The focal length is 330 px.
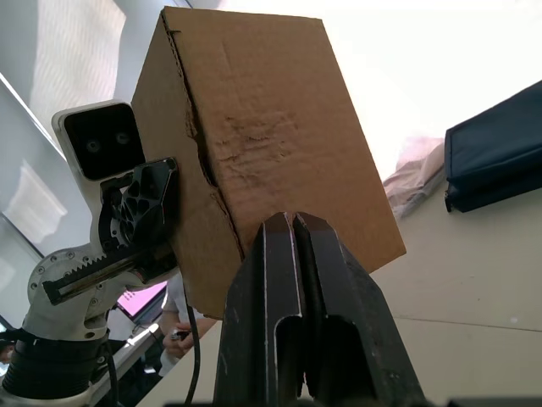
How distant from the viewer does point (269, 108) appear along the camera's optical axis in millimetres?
114

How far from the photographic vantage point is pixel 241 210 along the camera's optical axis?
102 millimetres

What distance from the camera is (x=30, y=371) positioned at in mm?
235

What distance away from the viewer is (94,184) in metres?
0.19

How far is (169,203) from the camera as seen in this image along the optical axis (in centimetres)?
13.5

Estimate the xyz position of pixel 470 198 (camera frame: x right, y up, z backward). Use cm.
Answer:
(26.3, 0.3, -43.2)

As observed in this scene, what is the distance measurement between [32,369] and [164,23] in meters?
0.26

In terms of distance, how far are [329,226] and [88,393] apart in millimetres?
279

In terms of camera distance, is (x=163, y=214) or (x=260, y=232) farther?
(x=163, y=214)

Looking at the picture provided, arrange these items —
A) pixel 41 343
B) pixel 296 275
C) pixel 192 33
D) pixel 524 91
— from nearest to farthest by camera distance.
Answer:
pixel 296 275
pixel 192 33
pixel 41 343
pixel 524 91

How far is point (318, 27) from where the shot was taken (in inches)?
5.23

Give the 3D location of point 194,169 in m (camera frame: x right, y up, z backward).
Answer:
(-0.026, 0.011, -0.112)

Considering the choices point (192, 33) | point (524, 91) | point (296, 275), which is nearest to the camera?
point (296, 275)

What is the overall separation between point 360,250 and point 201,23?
9.5cm

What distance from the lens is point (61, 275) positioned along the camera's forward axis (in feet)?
0.78

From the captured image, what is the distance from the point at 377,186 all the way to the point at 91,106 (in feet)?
0.54

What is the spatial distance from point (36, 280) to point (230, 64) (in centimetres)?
23.3

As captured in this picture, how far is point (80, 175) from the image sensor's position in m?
0.19

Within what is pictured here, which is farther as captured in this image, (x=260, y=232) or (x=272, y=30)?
(x=272, y=30)

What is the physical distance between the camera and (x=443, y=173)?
1.803 ft

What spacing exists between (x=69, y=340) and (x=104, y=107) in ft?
0.58

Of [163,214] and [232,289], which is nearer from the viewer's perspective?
[232,289]

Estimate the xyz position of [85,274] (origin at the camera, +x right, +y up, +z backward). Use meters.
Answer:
(-0.086, -0.034, -0.151)
